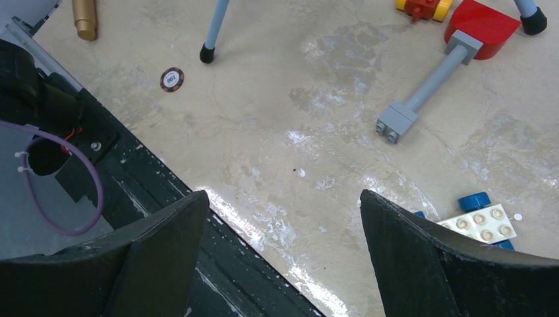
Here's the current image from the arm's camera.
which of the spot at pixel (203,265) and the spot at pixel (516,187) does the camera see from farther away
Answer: spot at pixel (203,265)
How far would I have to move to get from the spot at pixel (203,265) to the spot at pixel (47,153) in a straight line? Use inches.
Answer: 12.9
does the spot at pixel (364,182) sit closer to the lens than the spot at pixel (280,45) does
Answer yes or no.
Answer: yes
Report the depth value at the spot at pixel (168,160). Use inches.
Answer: 15.8
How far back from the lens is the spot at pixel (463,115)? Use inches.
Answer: 12.6
